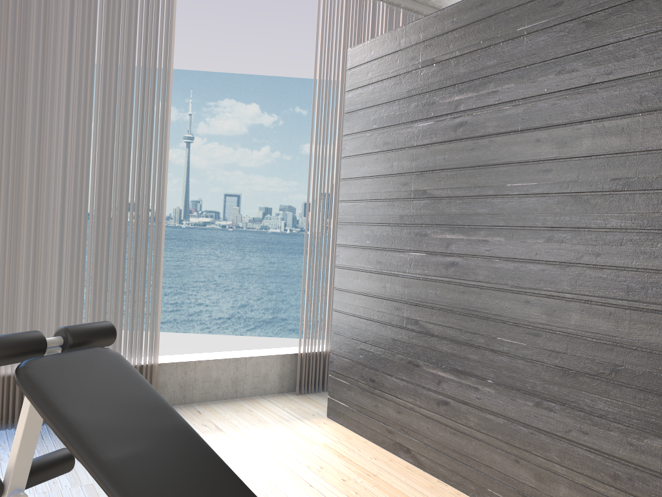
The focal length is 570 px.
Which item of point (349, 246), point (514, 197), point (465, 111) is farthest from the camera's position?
point (349, 246)

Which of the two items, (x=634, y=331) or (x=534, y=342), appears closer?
(x=634, y=331)

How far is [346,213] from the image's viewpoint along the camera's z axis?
3264mm

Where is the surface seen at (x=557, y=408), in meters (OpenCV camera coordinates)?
(0.82, 0.58, 2.08)

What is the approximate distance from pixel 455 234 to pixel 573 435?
3.07 feet

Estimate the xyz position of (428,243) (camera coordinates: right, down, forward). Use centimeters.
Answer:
(46, -2, 268)

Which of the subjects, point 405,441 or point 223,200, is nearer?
point 405,441

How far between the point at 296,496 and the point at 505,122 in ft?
5.70

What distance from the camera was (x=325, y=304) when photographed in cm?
386

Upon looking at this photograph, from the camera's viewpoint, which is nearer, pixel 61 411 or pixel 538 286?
pixel 61 411

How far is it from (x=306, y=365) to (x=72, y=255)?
1.61 meters

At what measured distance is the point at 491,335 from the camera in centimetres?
235

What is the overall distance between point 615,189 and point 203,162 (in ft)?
104

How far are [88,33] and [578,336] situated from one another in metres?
2.77

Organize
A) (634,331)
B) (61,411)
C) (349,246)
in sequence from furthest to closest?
(349,246) > (634,331) > (61,411)

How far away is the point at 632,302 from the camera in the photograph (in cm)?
186

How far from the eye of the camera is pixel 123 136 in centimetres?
311

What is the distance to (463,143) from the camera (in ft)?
8.25

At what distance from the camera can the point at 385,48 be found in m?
3.01

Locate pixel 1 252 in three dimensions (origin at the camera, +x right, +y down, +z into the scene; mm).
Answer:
(-1623, 18, 2825)

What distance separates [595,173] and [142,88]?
2.35m

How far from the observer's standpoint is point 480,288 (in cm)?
241

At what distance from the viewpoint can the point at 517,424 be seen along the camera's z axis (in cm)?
223
